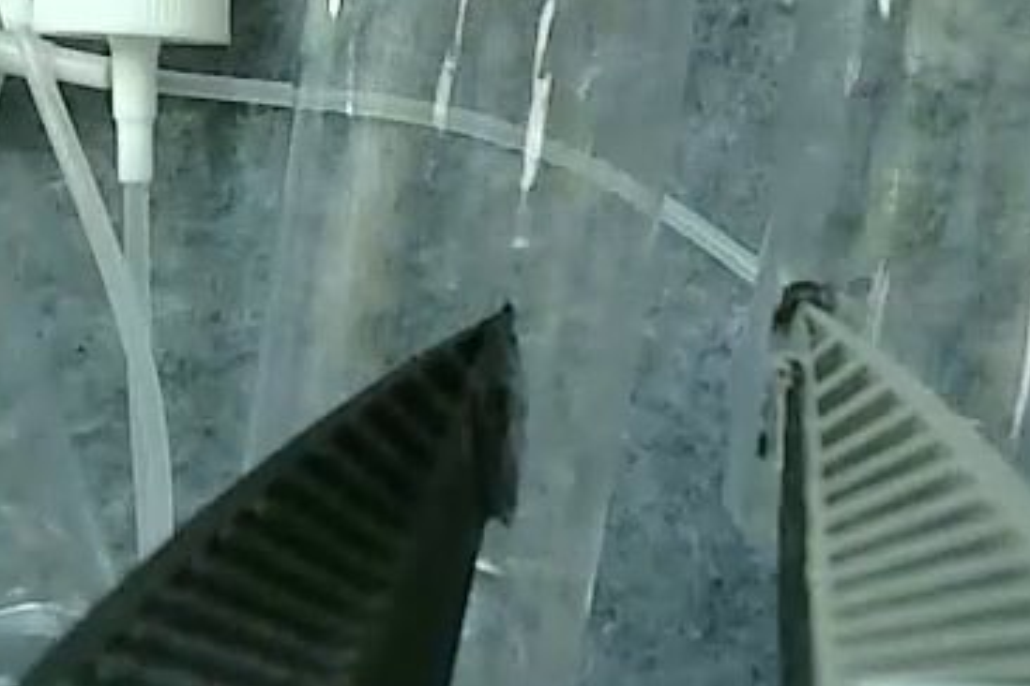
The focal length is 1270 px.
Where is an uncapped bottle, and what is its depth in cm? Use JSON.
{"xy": [482, 57], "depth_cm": 16.0}
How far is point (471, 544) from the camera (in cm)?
11.8
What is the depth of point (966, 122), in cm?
15.7
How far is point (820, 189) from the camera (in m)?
0.16
